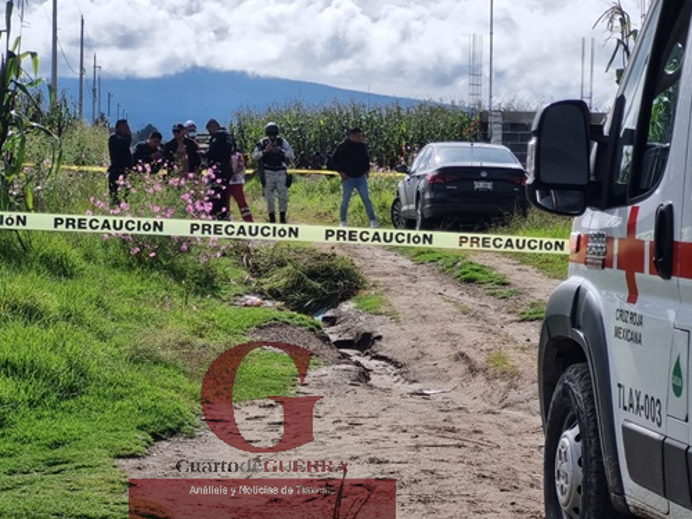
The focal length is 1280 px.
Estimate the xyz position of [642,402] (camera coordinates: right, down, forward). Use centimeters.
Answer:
(97, 47, 419)

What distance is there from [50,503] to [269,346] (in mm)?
5906

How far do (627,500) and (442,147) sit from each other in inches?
646

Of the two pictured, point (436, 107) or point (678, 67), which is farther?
point (436, 107)

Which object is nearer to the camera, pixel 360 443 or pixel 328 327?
pixel 360 443

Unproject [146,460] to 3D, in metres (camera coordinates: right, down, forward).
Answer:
(-1.14, 1.14, 7.28)

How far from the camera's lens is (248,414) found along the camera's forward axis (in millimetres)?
8844

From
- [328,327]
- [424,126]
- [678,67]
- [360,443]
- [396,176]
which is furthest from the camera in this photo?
[424,126]

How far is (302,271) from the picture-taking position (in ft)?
52.1

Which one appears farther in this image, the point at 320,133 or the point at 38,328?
the point at 320,133

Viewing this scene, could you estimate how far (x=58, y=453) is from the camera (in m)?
7.07

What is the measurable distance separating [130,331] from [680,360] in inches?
296

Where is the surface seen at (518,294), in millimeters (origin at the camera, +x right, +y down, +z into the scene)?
(1962, 394, 14580)

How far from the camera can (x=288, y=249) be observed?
16.8 meters

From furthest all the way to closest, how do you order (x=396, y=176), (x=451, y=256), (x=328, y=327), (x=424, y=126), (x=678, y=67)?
1. (x=424, y=126)
2. (x=396, y=176)
3. (x=451, y=256)
4. (x=328, y=327)
5. (x=678, y=67)

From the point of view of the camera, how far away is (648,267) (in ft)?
13.6

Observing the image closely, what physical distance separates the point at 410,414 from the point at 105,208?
22.0 ft

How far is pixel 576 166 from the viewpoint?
4555 mm

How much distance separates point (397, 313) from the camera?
45.9 ft

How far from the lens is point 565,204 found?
475cm

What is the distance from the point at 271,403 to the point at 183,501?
292 centimetres

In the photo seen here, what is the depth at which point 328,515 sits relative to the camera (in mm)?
6094

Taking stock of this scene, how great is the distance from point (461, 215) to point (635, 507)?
15455mm
